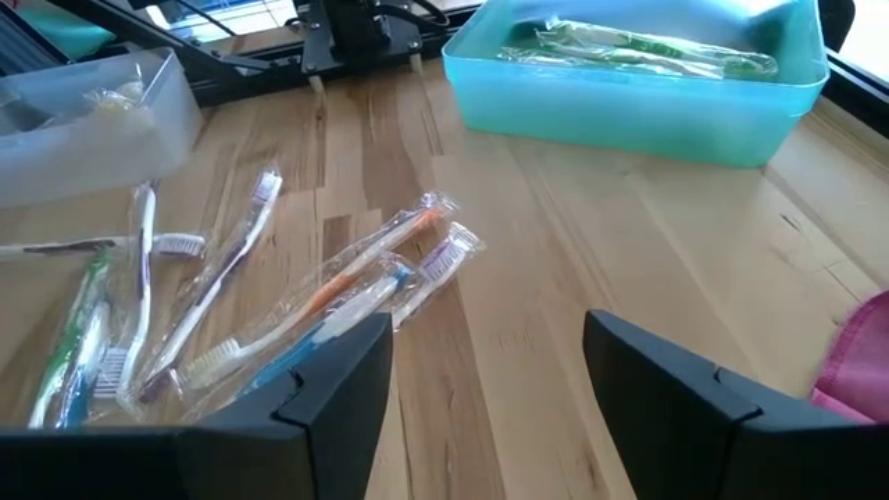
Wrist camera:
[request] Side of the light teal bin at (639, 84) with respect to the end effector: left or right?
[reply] right
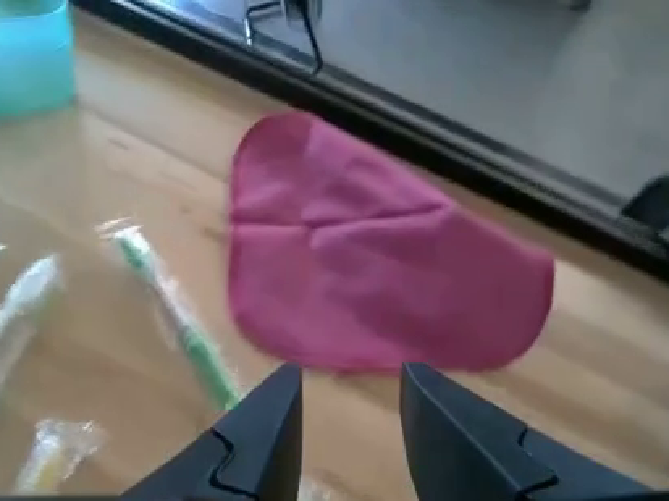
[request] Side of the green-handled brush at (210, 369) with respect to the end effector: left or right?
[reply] left
